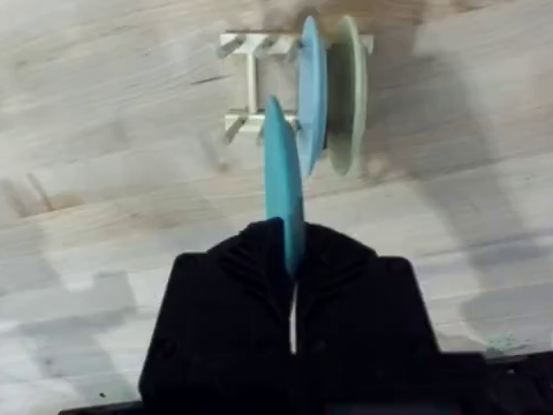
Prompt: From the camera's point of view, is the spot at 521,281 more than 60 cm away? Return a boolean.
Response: false

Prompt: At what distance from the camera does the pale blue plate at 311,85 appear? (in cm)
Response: 27.4 cm

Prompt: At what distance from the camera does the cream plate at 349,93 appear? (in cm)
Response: 27.4 cm

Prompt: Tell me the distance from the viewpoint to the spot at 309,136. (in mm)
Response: 291 mm

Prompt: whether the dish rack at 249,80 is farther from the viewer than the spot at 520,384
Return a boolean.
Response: false

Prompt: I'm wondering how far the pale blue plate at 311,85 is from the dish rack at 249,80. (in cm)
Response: 10.9 cm

